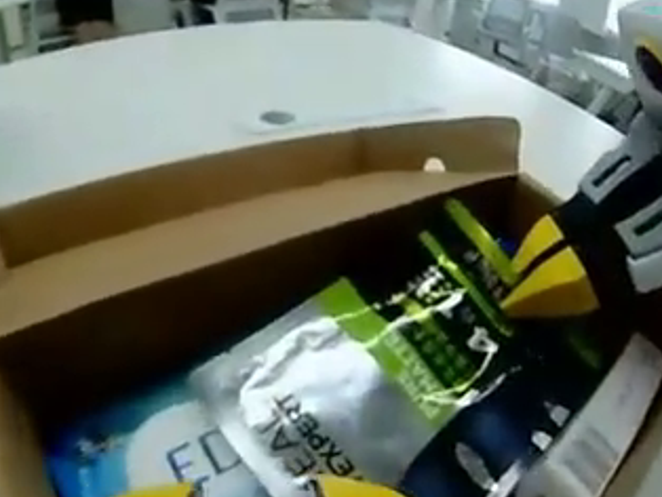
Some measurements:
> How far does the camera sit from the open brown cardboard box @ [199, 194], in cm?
30.0 cm
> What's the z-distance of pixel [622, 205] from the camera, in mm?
184 mm
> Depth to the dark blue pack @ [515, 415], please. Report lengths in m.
0.165 m
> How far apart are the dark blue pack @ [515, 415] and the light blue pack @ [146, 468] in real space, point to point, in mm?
149 mm
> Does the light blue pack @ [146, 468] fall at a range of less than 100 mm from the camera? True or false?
false
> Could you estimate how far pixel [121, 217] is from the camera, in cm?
27.0 cm
